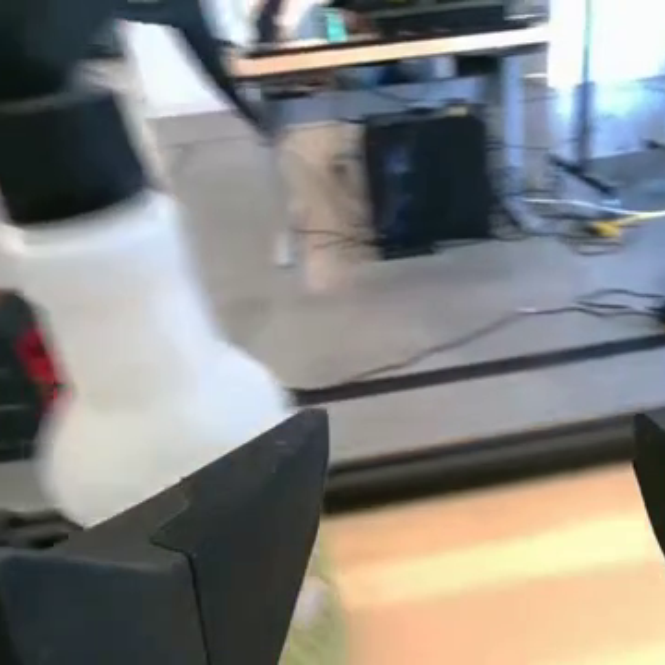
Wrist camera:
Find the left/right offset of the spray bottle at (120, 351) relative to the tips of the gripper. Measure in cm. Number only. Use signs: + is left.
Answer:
7.9
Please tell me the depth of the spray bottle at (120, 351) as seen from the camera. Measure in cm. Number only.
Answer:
14.0
